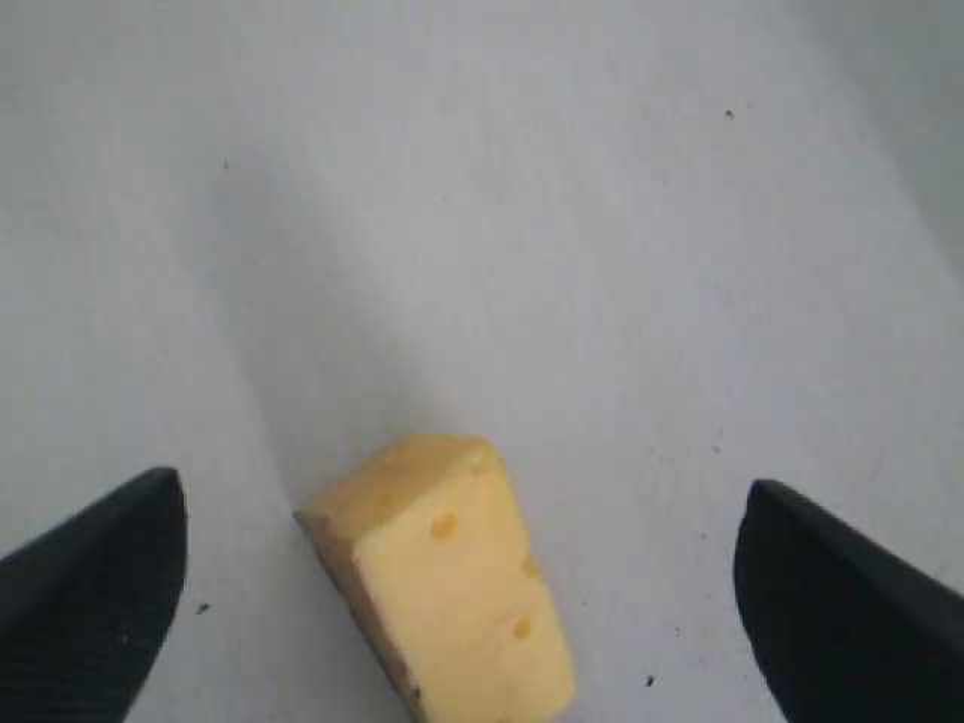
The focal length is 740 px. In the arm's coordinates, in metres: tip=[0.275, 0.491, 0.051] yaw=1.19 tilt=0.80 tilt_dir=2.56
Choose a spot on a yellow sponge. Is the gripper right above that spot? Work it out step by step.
Yellow sponge: at (448, 598)
Where the gripper would land: (459, 540)
Gap right in the image ≈ -0.002 m
Gap up in the image ≈ -0.009 m
Image right, in the arm's axes = (cos(yaw), sin(yaw)) = (cos(1.19), sin(1.19)) = (0.372, 0.928)
Image up, in the arm's axes = (-sin(yaw), cos(yaw)) = (-0.928, 0.372)
Move = gap right * image right + gap up * image up = -0.002 * (0.372, 0.928) + (-0.009) * (-0.928, 0.372) = (0.008, -0.005) m
New position = tip + move = (0.275, 0.491) + (0.008, -0.005) = (0.283, 0.486) m
Distance to move = sqrt(0.008^2 + (-0.005)^2) = 0.009 m
Lined up (within 0.02 m)? 0.009 < 0.02, so yes
